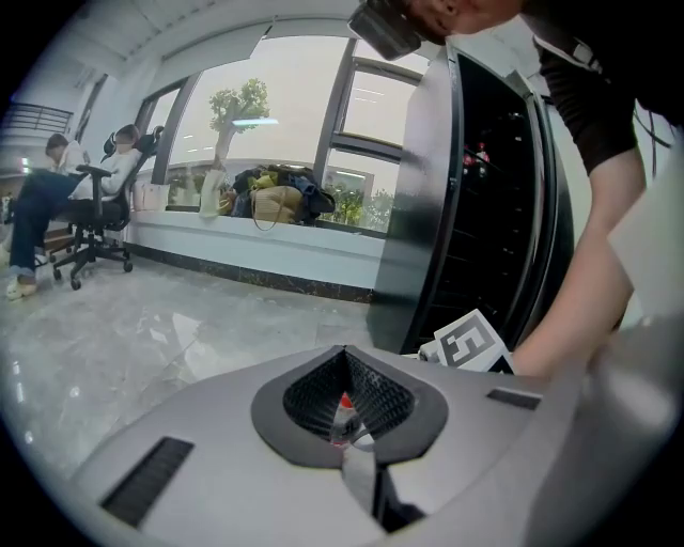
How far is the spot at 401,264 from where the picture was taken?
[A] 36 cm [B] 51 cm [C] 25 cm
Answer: B
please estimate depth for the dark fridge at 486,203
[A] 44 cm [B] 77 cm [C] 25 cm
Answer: A
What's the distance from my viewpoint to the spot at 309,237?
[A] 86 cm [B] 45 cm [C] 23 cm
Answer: A
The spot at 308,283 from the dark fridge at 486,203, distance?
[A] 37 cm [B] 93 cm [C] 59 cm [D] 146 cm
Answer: B
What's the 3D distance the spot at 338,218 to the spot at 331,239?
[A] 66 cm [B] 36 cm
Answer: B
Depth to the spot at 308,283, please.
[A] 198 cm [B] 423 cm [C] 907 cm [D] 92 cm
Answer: D
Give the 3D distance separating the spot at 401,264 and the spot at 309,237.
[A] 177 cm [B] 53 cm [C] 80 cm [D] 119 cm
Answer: B
